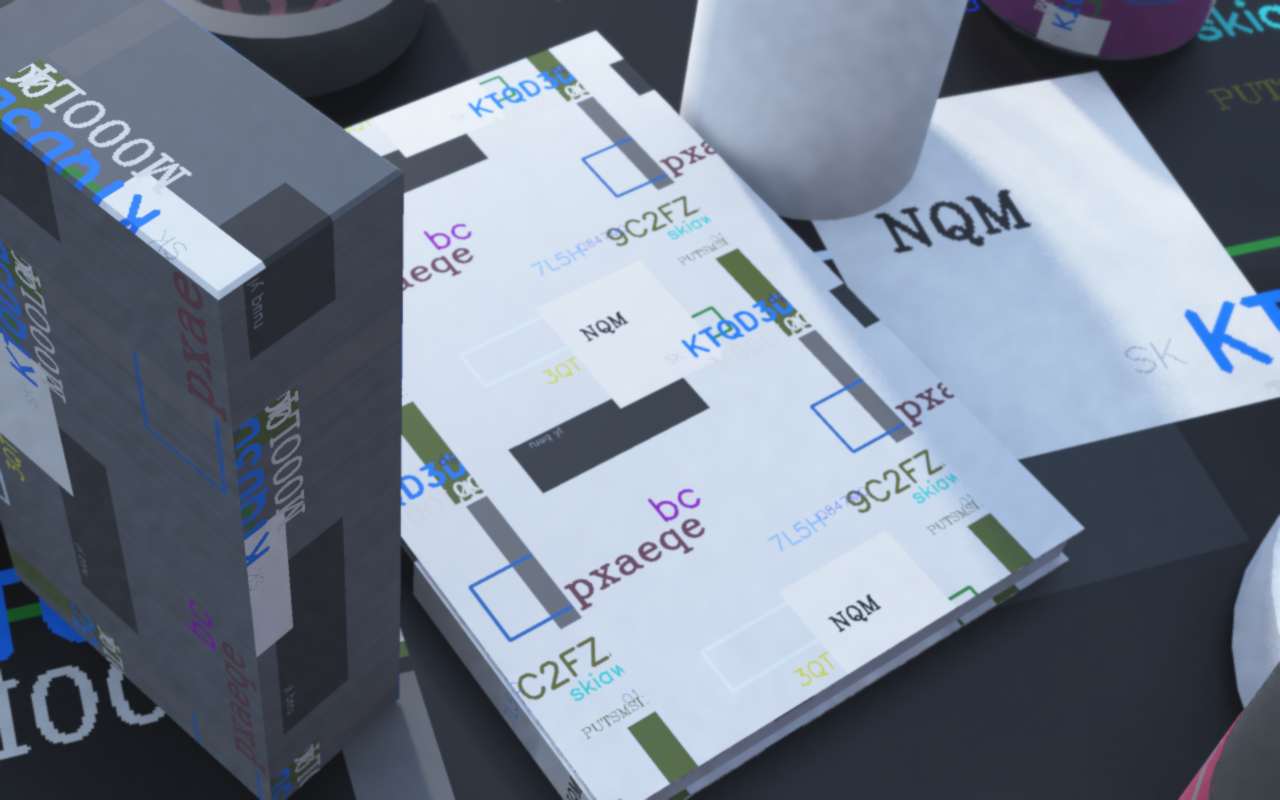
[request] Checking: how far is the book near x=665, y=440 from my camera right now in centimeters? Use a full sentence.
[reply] From the viewpoint of this photo, the book near x=665, y=440 is 47.6 cm away.
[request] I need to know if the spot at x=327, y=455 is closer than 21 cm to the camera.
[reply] no
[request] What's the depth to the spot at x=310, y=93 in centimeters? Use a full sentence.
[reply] The range from the camera to the spot at x=310, y=93 is 56.1 cm.
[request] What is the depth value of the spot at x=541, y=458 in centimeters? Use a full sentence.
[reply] The camera is separated from the spot at x=541, y=458 by 46.9 cm.
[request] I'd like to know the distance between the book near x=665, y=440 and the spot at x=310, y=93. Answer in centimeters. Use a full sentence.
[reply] The segment joining the book near x=665, y=440 and the spot at x=310, y=93 has a length of 17.0 cm.
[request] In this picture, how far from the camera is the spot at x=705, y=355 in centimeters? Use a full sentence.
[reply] Seen from the camera, the spot at x=705, y=355 lies at a depth of 49.6 cm.
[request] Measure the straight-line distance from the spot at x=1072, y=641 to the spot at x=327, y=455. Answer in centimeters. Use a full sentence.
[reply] distance from the spot at x=1072, y=641 to the spot at x=327, y=455 is roughly 21.6 cm
